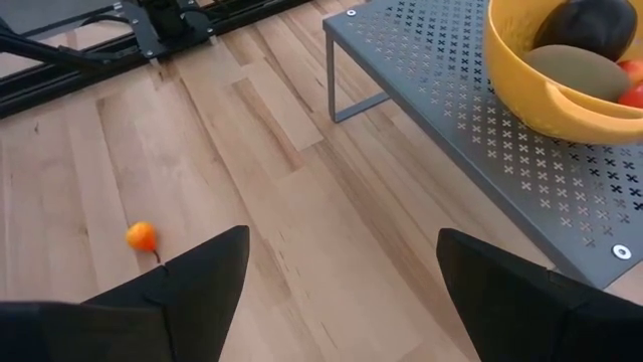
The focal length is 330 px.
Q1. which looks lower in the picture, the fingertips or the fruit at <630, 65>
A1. The fingertips

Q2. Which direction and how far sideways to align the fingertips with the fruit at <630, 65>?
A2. Right 200 millimetres

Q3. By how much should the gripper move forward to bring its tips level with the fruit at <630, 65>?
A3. About 137 millimetres

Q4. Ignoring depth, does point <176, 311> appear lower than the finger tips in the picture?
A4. Yes

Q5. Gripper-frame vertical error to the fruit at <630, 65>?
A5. Up 53 millimetres

